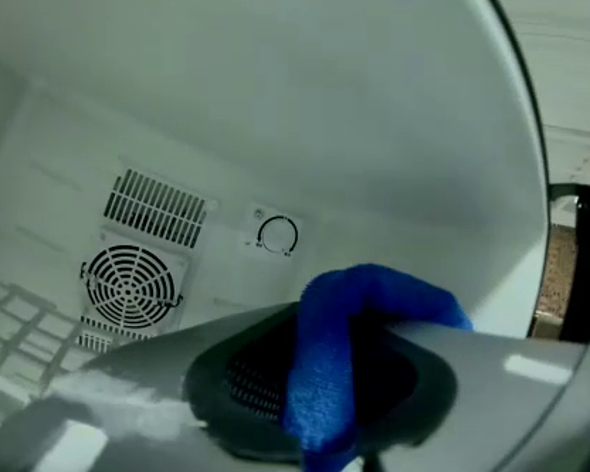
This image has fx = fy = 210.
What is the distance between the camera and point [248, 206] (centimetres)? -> 21.2 centimeters
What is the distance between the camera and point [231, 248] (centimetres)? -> 21.3 centimeters
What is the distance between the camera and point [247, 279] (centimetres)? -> 22.5 centimeters
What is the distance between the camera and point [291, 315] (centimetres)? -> 9.8 centimeters
